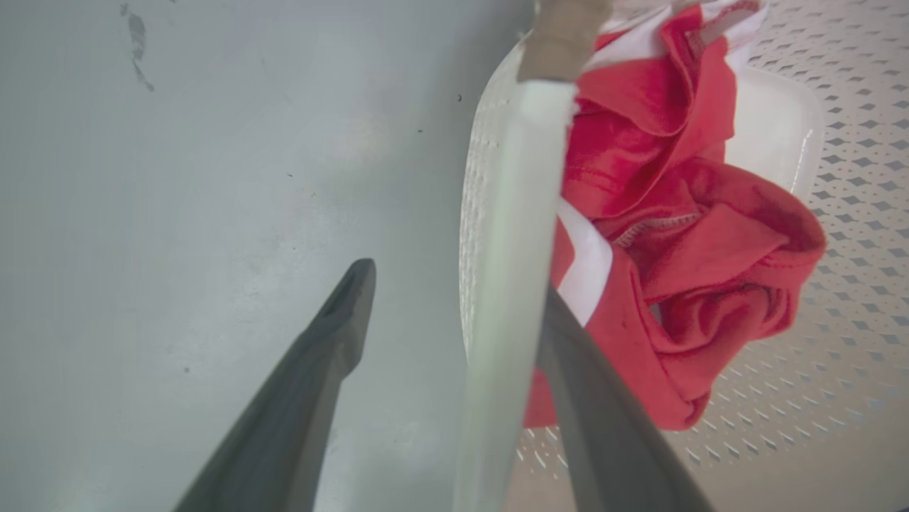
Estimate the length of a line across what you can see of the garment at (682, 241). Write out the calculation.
True size ≈ 16.0 cm
Endpoints: (628, 28), (717, 374)
Apparent size = sqrt((717 - 628)^2 + (374 - 28)^2) = 357 px
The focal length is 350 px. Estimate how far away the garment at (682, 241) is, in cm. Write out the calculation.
Distance = focal length * true size / apparent size = 350 * 16.0 / 357 = 15.7 cm
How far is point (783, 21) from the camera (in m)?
0.151
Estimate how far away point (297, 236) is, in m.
0.232
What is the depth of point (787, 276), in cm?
14.5
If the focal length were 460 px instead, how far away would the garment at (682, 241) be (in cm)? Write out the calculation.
Distance = focal length * true size / apparent size = 460 * 16.0 / 357 = 20.6 cm
